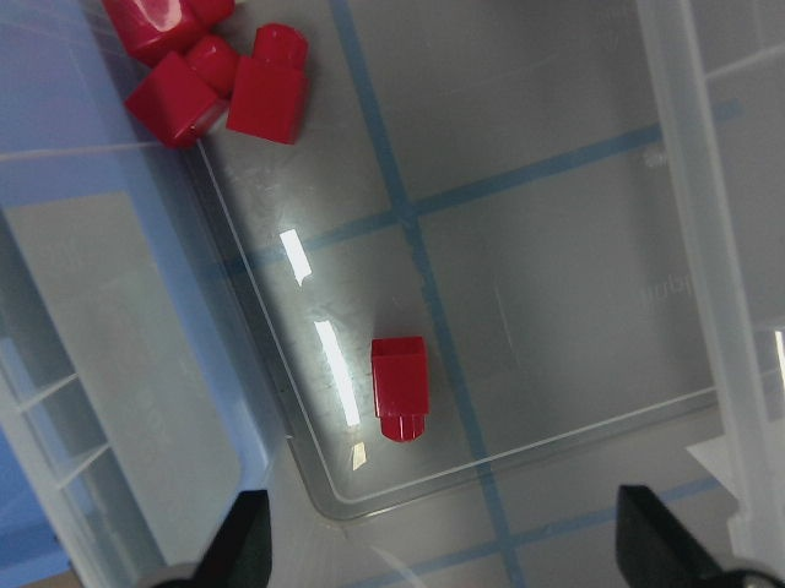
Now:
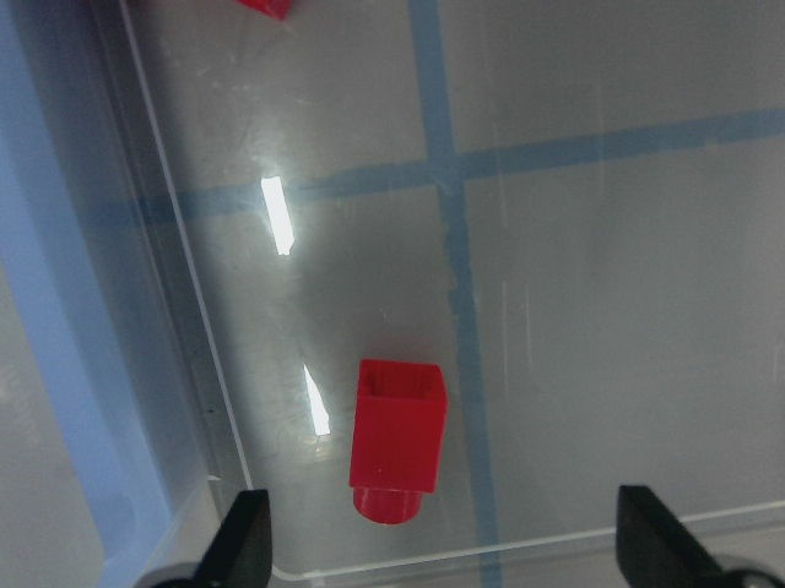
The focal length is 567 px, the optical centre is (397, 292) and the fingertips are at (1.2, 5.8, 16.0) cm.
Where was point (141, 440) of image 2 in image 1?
[245, 409]
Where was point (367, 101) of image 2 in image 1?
[350, 180]
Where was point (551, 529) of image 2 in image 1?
[521, 441]
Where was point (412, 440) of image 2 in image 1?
[410, 380]
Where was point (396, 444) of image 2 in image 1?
[401, 384]
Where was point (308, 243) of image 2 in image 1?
[327, 271]
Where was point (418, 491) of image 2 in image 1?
[421, 414]
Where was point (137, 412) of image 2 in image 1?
[241, 390]
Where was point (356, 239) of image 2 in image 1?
[357, 264]
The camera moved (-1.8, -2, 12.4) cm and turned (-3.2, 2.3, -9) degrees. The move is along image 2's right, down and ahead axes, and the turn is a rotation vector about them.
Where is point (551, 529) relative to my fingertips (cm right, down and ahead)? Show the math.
Same point in image 1: (521, 441)
Lens distortion: small
Without the rotation = (521, 441) rotated by (3.2, -2.3, 9) degrees = (474, 422)
Parallax in y = 422 − 529 = -107 px
Pixels from centre = 422 − 292 = 130 px
Depth = (focal length × move down − pixels from centre × move ahead) ÷ parallax = (567 × (-2) − 130 × 12.4) ÷ (-107) = (-1134 − 1612) ÷ (-107) = -2746 ÷ (-107) = 25.7 cm
Right of the camera = (x − centre x) × depth ÷ focal length = (551 − 397) × 25.7 ÷ 567 = 7.0 cm
Down from the camera = (y − centre y) × depth ÷ focal length = (529 − 292) × 25.7 ÷ 567 = 10.7 cm
Offset = (right, down, depth) − fingertips = (7.0, 10.7, 25.7) − (1.2, 5.8, 16.0) = (5.8, 4.9, 9.7) cm
Between the fingers? no
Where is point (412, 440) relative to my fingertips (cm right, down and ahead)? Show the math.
Same point in image 1: (410, 380)
Lens distortion: small
Without the rotation = (410, 380) rotated by (3.2, -2.3, 9) degrees = (376, 347)
Parallax in y = 347 − 440 = -93 px
Pixels from centre = 347 − 292 = 55 px
Depth = (focal length × move down − pixels from centre × move ahead) ÷ parallax = (567 × (-2) − 55 × 12.4) ÷ (-93) = (-1134 − 682) ÷ (-93) = -1816 ÷ (-93) = 19.5 cm
Right of the camera = (x − centre x) × depth ÷ focal length = (412 − 397) × 19.5 ÷ 567 = 0.5 cm
Down from the camera = (y − centre y) × depth ÷ focal length = (440 − 292) × 19.5 ÷ 567 = 5.1 cm
Offset = (right, down, depth) − fingertips = (0.5, 5.1, 19.5) − (1.2, 5.8, 16.0) = (-0.7, -0.7, 3.5) cm
Between the fingers? no
